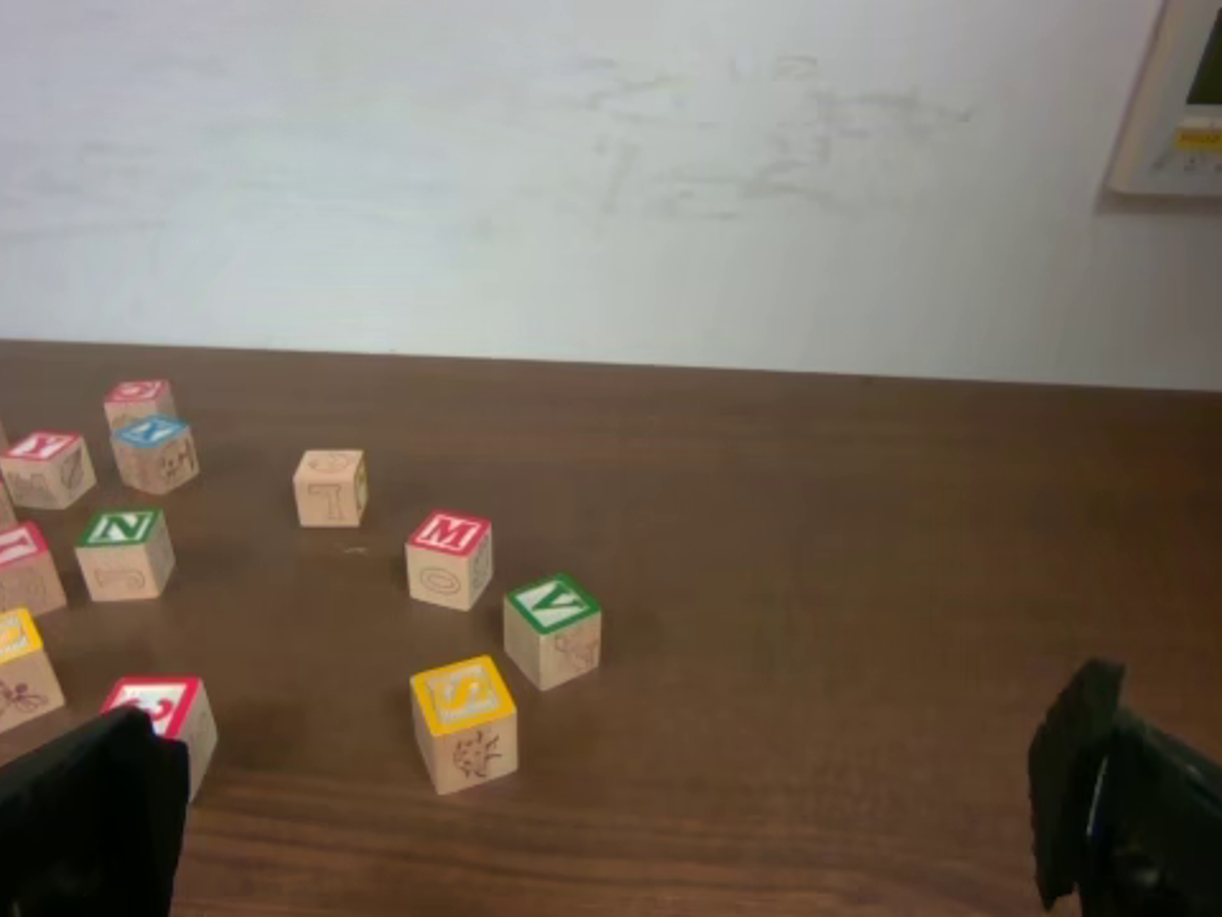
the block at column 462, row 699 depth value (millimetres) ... 287
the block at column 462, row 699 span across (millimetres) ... 34
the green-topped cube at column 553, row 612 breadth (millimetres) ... 41
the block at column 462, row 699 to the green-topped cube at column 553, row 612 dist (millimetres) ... 57
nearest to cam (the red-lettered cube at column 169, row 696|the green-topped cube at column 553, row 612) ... red-lettered cube
